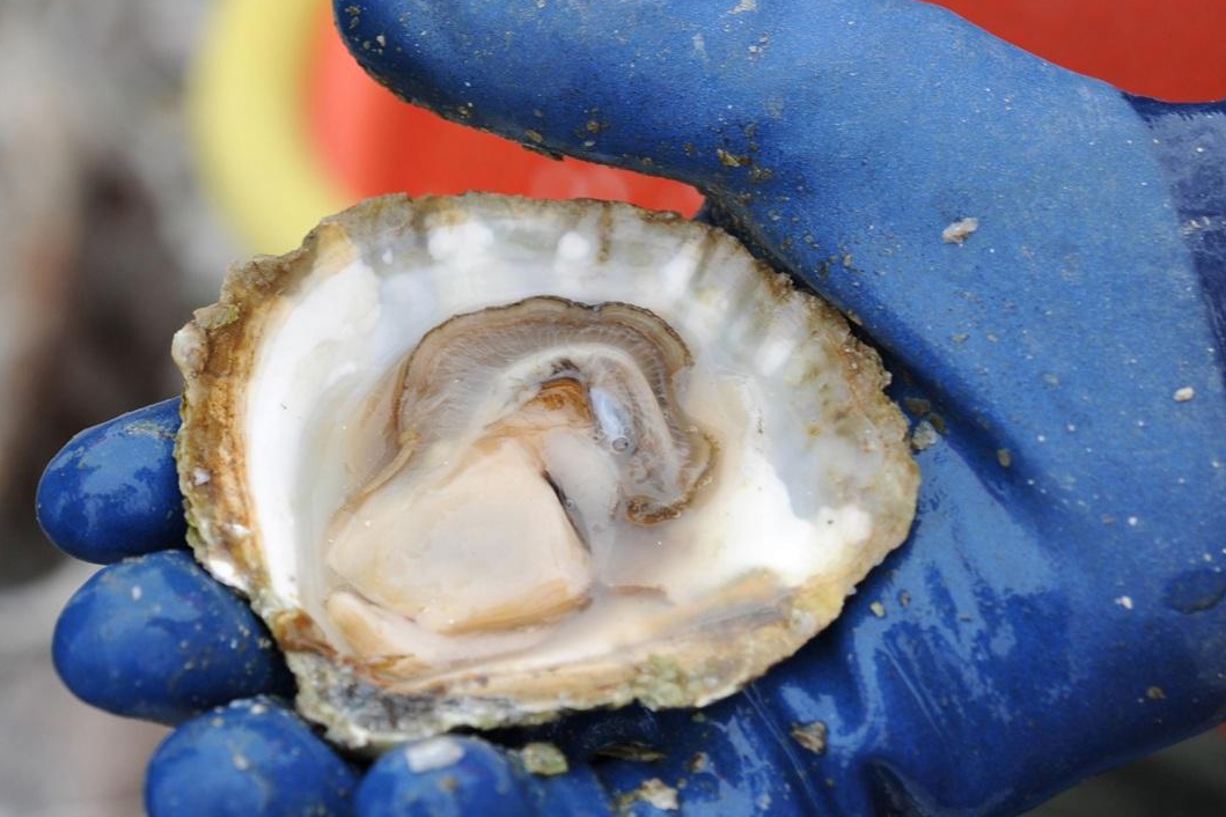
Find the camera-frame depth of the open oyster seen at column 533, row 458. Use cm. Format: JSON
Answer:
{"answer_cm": 23.3}
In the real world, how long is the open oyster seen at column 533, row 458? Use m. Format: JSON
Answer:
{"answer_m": 0.090}
